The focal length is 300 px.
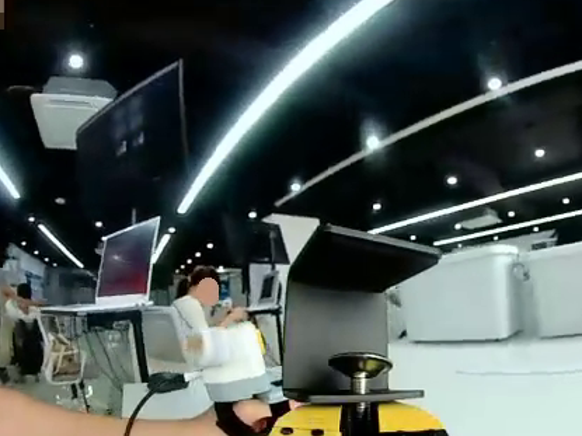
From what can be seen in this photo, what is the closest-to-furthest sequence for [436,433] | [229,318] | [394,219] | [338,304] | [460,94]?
[436,433] < [338,304] < [229,318] < [460,94] < [394,219]

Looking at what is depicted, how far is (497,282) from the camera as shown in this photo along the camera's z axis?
0.655m

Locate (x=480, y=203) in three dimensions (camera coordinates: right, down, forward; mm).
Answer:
(3337, -336, 4533)

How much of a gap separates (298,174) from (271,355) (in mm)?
3063

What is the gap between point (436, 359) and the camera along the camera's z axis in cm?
59.5

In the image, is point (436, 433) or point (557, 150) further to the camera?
point (557, 150)

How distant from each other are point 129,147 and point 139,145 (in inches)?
2.04

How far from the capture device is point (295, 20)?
2.126 metres

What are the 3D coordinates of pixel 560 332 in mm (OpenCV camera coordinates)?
(674, 284, 479)

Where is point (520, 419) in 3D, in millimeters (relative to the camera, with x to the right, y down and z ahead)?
(247, 228, 199)

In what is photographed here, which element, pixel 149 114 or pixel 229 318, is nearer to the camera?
pixel 149 114

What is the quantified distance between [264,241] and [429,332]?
1548 mm

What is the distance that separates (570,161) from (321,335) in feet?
17.123

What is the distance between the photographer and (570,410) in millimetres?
165

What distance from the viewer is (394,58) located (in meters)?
2.403

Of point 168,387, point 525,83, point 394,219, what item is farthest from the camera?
point 394,219

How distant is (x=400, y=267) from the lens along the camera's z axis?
0.114 m

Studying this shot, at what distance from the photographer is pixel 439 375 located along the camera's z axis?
0.470m

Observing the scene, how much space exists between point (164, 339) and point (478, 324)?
56.72 inches

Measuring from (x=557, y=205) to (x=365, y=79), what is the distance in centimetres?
456.6

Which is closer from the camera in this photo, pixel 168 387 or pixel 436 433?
pixel 436 433

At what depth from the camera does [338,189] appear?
5.043m

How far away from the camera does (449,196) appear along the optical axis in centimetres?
472.2
